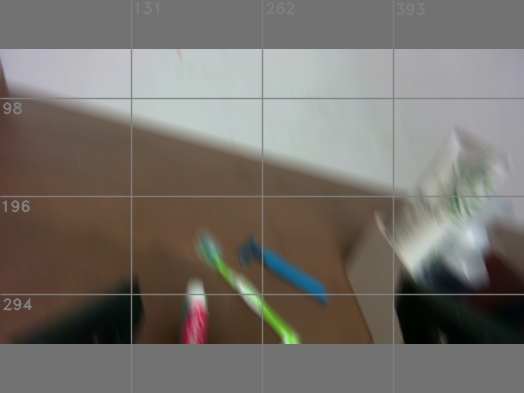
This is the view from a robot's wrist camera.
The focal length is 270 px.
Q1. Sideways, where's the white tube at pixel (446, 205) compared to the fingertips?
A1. From here, 17.0 centimetres to the right.

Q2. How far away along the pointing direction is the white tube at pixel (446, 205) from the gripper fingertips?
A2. 14.8 centimetres ahead.

